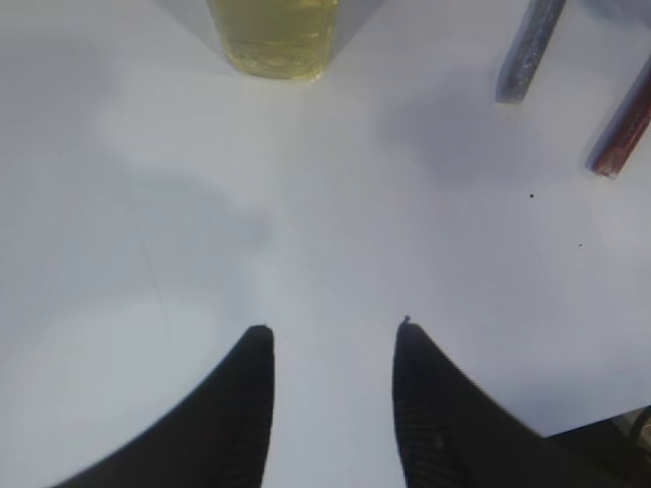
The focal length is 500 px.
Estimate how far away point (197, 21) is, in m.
0.289
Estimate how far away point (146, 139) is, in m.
0.285
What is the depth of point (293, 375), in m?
0.288
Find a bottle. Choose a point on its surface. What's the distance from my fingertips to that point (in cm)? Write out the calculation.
Where the fingertips would meet: at (334, 359), depth ≈ 12.0 cm
Bottle: at (279, 40), depth ≈ 24.5 cm
Forward = object depth − fingertip depth = 24.5 − 12.0 = 12.5 cm
Right of the fingertips ≈ -2.5 cm
Down from the fingertips ≈ -12.3 cm
Straight-line distance = √(forward² + right² + down²) = √(12.5² + (-2.5)² + (-12.3)²) = 17.7 cm
